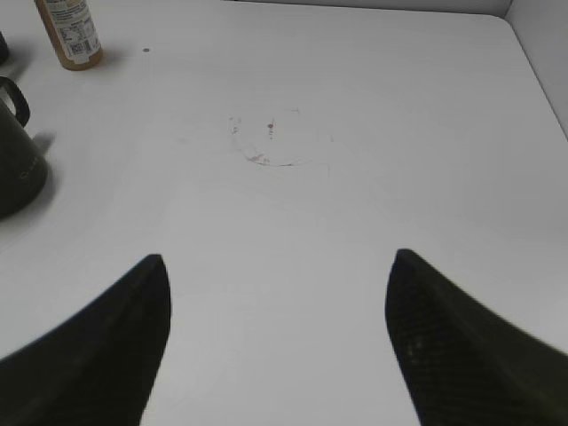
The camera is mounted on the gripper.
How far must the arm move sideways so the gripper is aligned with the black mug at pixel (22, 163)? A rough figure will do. 21 centimetres to the left
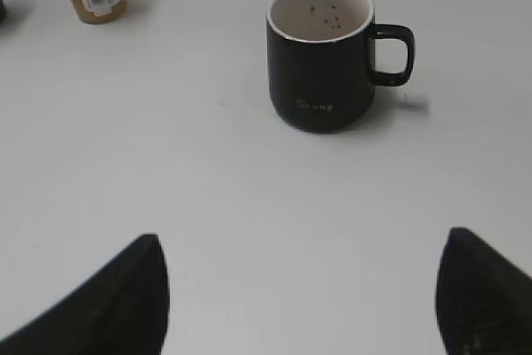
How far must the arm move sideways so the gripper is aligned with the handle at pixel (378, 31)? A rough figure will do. 6 centimetres to the right
